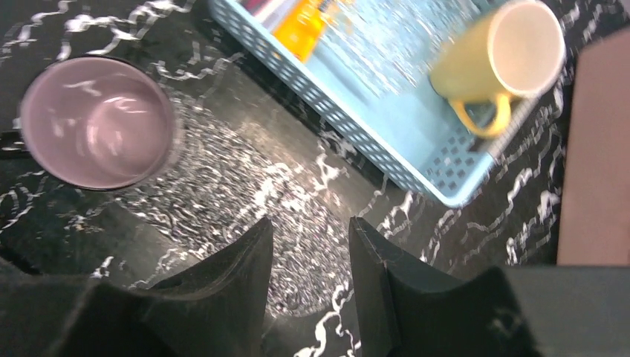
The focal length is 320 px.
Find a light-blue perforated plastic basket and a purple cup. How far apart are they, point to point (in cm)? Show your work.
Light-blue perforated plastic basket: pixel (403, 128), depth ≈ 36.1 cm
Purple cup: pixel (99, 133), depth ≈ 28.5 cm
Difference in the image plane ≈ 29.3 cm
Depth difference = 36.1 - 28.5 = 7.6 cm
Straight-line distance = sqrt(difference in the image plane^2 + depth difference^2) = sqrt(29.3^2 + 7.6^2) = 30.3 cm
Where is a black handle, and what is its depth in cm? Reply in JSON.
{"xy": [12, 143], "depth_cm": 21.0}
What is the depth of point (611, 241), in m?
0.358
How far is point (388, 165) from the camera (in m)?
0.318
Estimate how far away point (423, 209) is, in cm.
37.4
